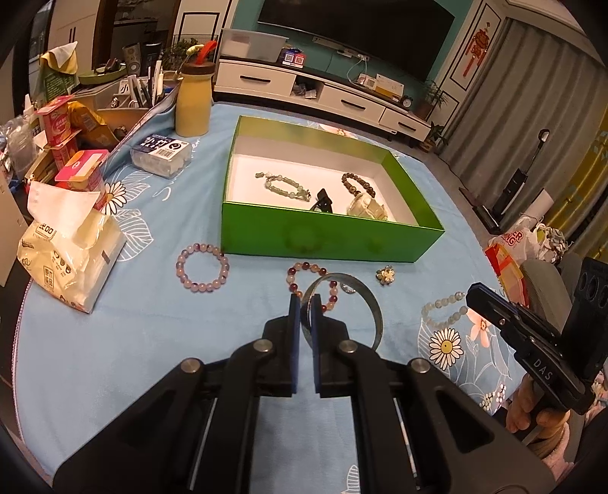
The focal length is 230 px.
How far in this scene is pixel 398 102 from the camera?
182.7 cm

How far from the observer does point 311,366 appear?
0.192 m

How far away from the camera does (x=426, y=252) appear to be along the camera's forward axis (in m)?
0.351

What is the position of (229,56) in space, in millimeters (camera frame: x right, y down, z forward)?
(-545, -1357, 1257)

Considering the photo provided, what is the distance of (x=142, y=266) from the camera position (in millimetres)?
196

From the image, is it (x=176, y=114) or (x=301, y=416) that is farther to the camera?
(x=176, y=114)

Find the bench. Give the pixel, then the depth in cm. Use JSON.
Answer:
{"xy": [152, 342], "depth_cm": 15.7}

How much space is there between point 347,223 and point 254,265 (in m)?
0.106

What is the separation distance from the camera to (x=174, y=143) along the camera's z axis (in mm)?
287

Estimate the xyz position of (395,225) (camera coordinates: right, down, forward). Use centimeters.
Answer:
(10.1, -1.7, 24.2)

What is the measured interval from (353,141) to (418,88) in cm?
229.1

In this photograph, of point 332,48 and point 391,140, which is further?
point 391,140

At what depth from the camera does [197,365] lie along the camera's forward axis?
6.5 cm

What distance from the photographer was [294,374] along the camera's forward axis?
0.225 feet

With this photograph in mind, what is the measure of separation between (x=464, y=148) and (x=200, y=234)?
9.385 feet

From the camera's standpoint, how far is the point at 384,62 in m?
1.582

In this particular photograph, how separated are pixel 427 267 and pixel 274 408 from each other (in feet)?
0.969

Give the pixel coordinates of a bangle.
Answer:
(374, 308)

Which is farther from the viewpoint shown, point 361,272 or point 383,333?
point 361,272
